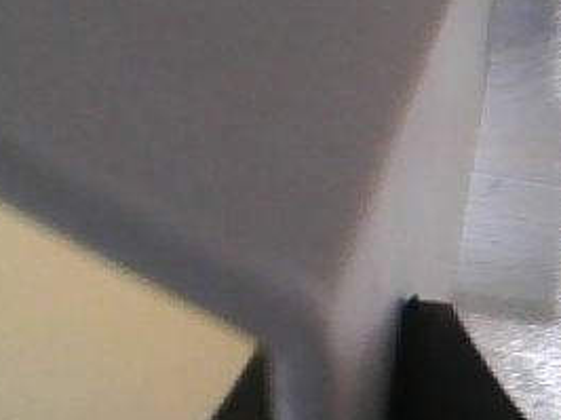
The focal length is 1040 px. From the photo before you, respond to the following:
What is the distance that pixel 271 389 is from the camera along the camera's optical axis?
3.72 inches

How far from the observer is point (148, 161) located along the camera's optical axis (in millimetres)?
77

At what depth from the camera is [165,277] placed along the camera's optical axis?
0.071 m

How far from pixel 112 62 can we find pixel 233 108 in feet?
0.038

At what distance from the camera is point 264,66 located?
0.089m

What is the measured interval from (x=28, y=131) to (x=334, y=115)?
0.079 feet

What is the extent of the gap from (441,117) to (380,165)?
0.047m

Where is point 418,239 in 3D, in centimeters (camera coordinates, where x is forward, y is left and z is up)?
(12.5, -1.7, -0.4)

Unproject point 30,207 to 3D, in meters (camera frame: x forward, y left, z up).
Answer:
(0.075, 0.017, 0.000)

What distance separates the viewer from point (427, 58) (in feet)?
0.326

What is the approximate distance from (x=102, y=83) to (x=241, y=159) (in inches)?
0.56

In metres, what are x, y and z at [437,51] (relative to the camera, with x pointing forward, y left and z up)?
(0.105, -0.016, 0.016)

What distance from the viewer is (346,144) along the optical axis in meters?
0.083

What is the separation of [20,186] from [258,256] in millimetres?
18

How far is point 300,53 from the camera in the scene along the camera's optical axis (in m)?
0.092

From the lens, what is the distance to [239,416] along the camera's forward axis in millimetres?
93

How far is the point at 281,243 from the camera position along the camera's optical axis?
72 millimetres
